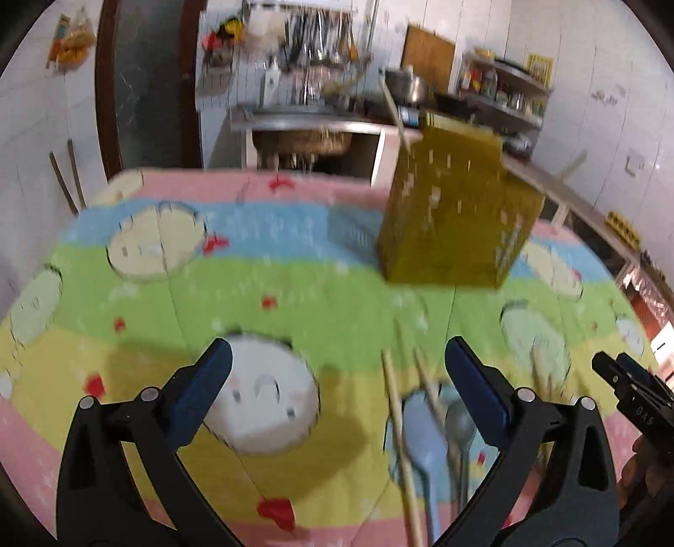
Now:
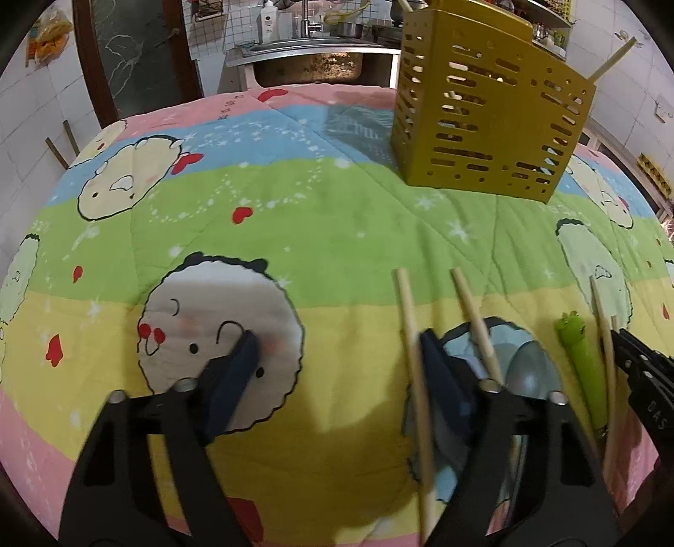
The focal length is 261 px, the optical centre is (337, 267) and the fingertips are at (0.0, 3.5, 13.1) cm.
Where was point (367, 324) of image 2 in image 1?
[360, 385]
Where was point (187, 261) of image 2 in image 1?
[228, 333]
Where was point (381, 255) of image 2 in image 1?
[368, 339]
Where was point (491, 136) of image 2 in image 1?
[454, 247]
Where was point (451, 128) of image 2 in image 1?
[425, 244]
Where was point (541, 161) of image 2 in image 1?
[492, 260]
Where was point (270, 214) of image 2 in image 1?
[291, 306]
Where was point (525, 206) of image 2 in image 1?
[475, 299]
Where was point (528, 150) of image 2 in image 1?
[482, 253]
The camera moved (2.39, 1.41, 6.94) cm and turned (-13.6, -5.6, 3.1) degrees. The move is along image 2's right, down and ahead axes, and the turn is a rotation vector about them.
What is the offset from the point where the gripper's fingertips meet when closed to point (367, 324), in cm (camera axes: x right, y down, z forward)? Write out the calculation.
In image 1: (360, 385)
Lens distortion: small
Corrected for the turn = (360, 385) rotated by (13.6, 5.6, -3.1) degrees = (388, 316)
Disparity in x = 388 - 367 = 21 px
Pixels from centre = 388 - 337 = 51 px
Depth = (focal length * move right - pixels from centre * move ahead) / disparity = (261 * 2.39 - 51 * 6.94) / 21 = (623.79 - 353.94) / 21 = 269.85 / 21 = 12.9 cm
Right of the camera = (x - centre x) * depth / focal length = (367 - 337) * 12.9 / 261 = 1.5 cm
Down from the camera = (y - centre y) * depth / focal length = (324 - 267) * 12.9 / 261 = 2.8 cm
Offset = (right, down, depth) - fingertips = (1.5, 2.8, 12.9) - (0.0, 3.5, 13.1) = (1.5, -0.7, -0.2) cm
Between the fingers? yes
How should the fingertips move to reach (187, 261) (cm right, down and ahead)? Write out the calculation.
In image 1: (228, 333)
Lens distortion: too large to triangulate
Depth: about 13.7 cm
Right of the camera: about -8.9 cm
Down from the camera: about -0.4 cm
Offset = (right, down, depth) - fingertips = (-8.9, -0.4, 13.7) - (0.0, 3.5, 13.1) = (-8.9, -3.9, 0.6) cm
Between the fingers? no
